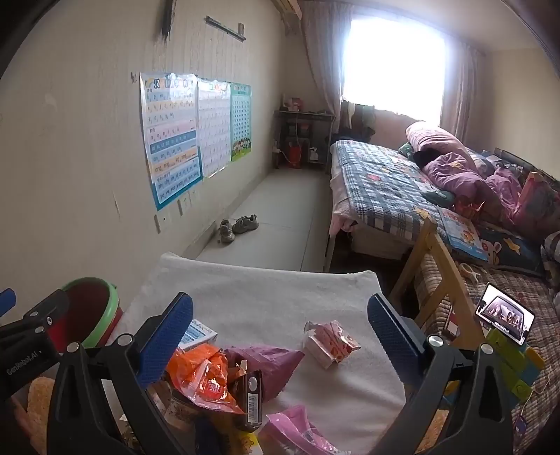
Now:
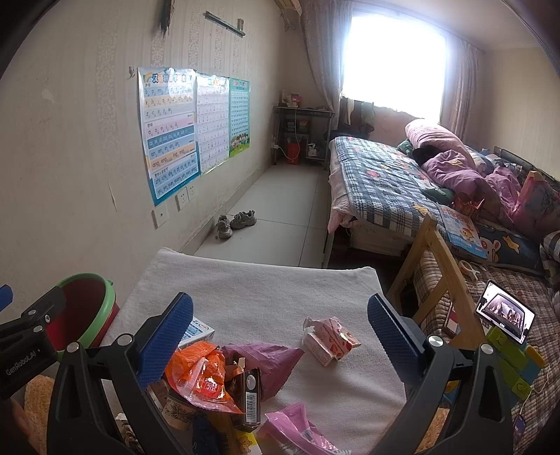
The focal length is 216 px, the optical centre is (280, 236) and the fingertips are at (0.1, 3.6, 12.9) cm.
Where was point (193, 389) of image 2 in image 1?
[196, 390]
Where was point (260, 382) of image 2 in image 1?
[262, 384]
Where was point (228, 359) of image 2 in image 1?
[230, 362]
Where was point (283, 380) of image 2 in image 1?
[284, 382]
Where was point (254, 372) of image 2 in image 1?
[256, 374]
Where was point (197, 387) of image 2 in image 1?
[200, 388]
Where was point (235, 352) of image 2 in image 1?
[237, 355]
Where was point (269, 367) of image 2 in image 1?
[270, 369]
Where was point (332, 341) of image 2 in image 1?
[332, 344]
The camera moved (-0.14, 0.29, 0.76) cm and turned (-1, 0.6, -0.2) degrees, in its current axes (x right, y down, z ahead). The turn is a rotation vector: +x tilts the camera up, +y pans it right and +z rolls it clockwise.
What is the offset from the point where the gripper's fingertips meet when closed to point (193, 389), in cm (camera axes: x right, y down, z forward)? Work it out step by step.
Same point in image 1: (196, 390)
Lens distortion: too large to triangulate
Depth by eye ≈ 15.2 cm
Right of the camera ≈ -8.3 cm
Down from the camera ≈ 14.4 cm
Offset = (right, down, depth) − fingertips = (-8.3, 14.4, 15.2) − (0.1, 3.6, 12.9) = (-8.4, 10.8, 2.3) cm
Would the fingertips close on that exact spot? no
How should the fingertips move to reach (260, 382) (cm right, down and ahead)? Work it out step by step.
Same point in image 1: (262, 384)
Lens distortion: too large to triangulate
Depth by eye ≈ 19.2 cm
Right of the camera ≈ -2.1 cm
Down from the camera ≈ 15.7 cm
Offset = (right, down, depth) − fingertips = (-2.1, 15.7, 19.2) − (0.1, 3.6, 12.9) = (-2.2, 12.1, 6.3) cm
Would the fingertips close on that exact spot? no
